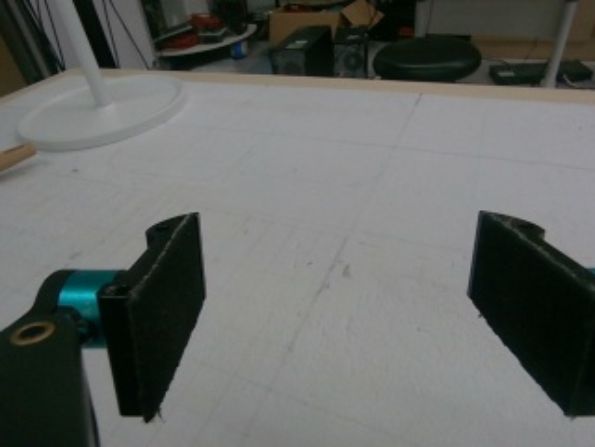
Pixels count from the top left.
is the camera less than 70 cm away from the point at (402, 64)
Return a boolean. False
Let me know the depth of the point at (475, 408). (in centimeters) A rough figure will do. 18 cm.
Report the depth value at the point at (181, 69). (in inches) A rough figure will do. 112 in.
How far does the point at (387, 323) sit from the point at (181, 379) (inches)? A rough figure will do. 4 in.
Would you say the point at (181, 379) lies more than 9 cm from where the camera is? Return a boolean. True
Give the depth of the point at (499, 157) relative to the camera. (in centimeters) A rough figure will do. 34 cm.
